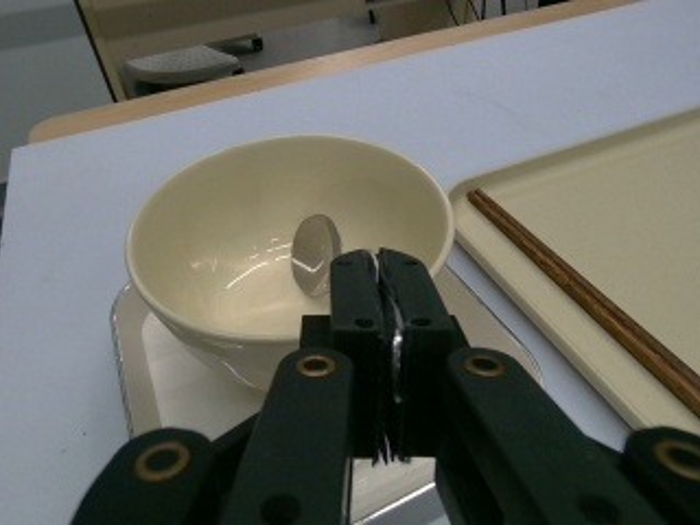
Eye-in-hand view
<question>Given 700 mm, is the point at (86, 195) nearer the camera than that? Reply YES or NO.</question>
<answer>YES</answer>
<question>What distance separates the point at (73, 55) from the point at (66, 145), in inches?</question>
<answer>approximately 41.0 in</answer>
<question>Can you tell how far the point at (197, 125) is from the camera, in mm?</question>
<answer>approximately 371 mm</answer>
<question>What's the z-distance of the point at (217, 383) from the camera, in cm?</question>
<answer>approximately 20.1 cm</answer>
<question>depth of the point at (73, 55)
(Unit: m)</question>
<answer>approximately 1.166 m</answer>
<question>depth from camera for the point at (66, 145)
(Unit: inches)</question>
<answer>approximately 14.0 in</answer>
